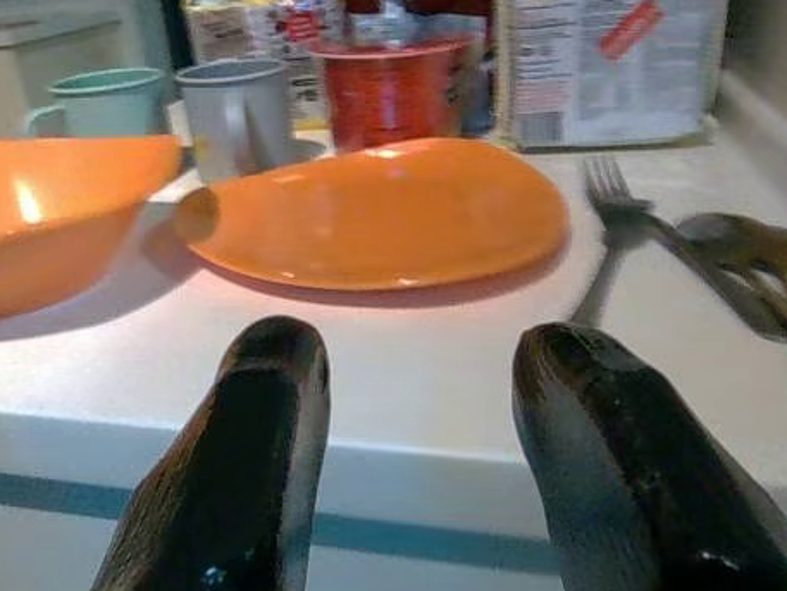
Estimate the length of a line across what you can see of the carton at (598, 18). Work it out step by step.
Physical size ≈ 14.4 cm
Endpoints: (498, 18), (725, 18)
Apparent size = 725 - 498 = 227 px
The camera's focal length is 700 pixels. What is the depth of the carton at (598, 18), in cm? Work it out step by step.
Distance = focal length * physical size / apparent size = 700 * 14.4 / 227 = 44.4 cm
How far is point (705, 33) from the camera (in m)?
0.450
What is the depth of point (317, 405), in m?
0.090
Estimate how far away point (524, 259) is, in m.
0.324
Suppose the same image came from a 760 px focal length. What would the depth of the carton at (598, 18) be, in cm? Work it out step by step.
Distance = focal length * physical size / apparent size = 760 * 14.4 / 227 = 48.2 cm
